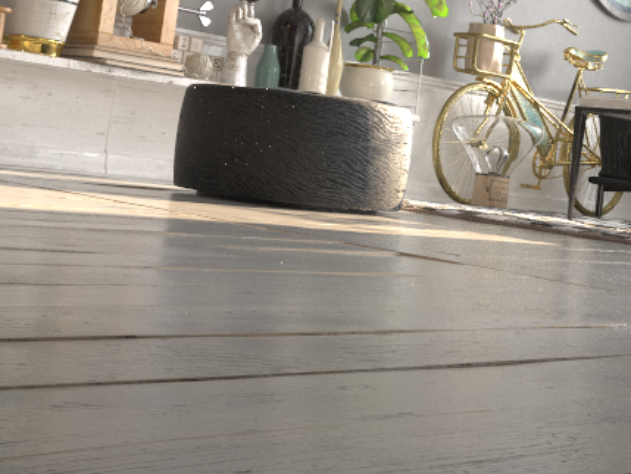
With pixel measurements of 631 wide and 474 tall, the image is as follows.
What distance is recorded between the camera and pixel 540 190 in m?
6.90

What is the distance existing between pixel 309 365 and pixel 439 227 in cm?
266

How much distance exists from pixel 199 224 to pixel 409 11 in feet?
10.3

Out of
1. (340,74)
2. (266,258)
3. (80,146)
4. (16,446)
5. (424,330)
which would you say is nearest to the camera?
(16,446)

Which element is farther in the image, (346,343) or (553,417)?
(346,343)

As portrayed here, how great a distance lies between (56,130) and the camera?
194 inches

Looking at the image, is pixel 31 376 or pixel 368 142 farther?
pixel 368 142

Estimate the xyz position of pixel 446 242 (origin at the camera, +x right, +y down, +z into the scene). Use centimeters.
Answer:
(30, 1, 300)

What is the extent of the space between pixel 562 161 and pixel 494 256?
416 cm

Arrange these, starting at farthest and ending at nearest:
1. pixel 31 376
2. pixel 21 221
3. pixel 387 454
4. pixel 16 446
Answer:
pixel 21 221
pixel 31 376
pixel 387 454
pixel 16 446

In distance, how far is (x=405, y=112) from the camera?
3.99 metres

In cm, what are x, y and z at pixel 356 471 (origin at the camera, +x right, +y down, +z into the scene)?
(2, 12, 71)

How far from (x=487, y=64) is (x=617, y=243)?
2333 mm

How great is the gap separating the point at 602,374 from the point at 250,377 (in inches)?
14.1

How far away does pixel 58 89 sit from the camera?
490 cm

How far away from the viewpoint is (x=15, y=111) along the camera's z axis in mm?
4798

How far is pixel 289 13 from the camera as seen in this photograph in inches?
213

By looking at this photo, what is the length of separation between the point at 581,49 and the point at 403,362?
616 cm

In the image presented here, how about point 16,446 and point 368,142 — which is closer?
point 16,446

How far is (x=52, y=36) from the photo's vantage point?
4.51 metres

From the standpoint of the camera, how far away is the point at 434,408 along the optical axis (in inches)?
36.9

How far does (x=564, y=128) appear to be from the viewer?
275 inches

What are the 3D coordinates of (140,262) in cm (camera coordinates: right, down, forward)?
(-22, 3, 174)
